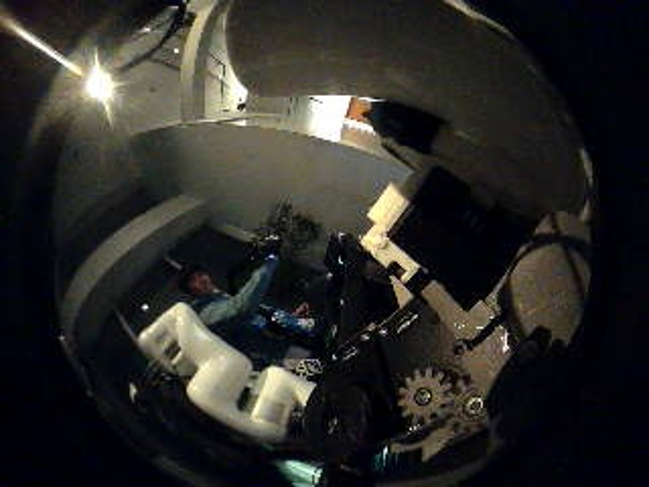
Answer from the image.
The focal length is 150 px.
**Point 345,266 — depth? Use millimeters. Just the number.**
779

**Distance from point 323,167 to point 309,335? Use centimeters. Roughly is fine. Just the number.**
166

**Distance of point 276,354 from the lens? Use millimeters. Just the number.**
736

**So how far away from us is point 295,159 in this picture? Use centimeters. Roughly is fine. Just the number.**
172

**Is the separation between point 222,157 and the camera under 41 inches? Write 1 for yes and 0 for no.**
0

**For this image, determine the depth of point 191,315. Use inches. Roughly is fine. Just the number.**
10

